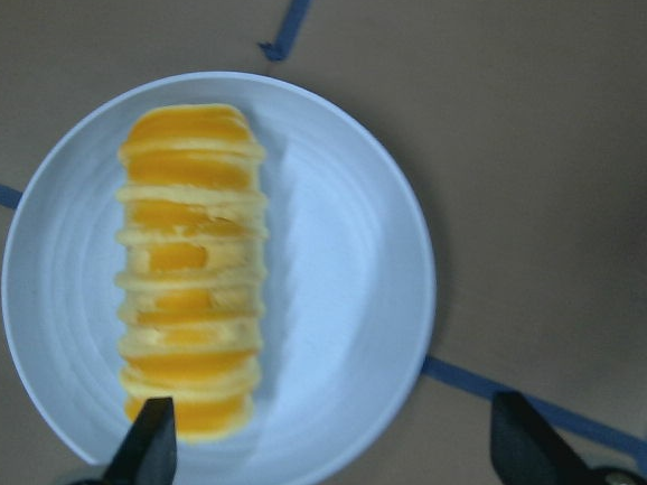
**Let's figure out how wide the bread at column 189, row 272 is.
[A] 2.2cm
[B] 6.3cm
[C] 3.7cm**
B

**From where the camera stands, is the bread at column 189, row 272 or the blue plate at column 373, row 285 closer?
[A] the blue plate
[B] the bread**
B

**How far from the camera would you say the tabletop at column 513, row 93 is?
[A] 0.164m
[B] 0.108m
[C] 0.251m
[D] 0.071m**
C

